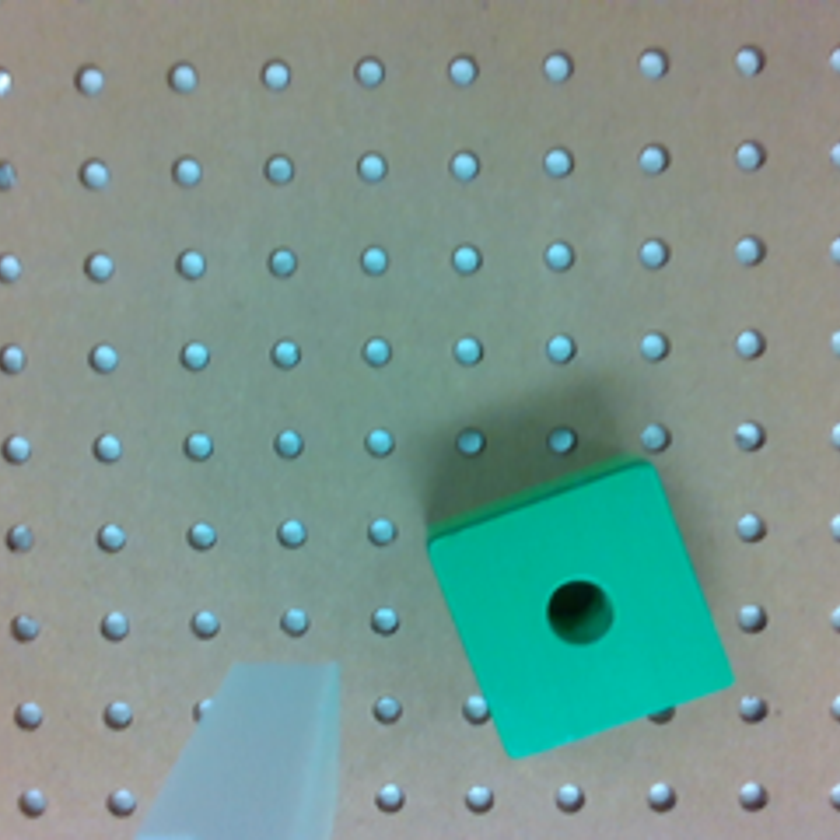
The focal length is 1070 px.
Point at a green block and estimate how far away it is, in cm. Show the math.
Position in the image: (572, 596)
Edge pixels: (467, 647), (690, 565)
Size in the image = √((690 − 467)² + (647 − 565)²) = 238 px
Actual size ≈ 5.9 cm
Depth = focal length × actual size / size in the image = 1070 × 5.9 / 238 = 26.5 cm
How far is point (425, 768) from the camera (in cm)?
30.2
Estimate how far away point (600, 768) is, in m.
0.301
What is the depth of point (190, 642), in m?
0.301
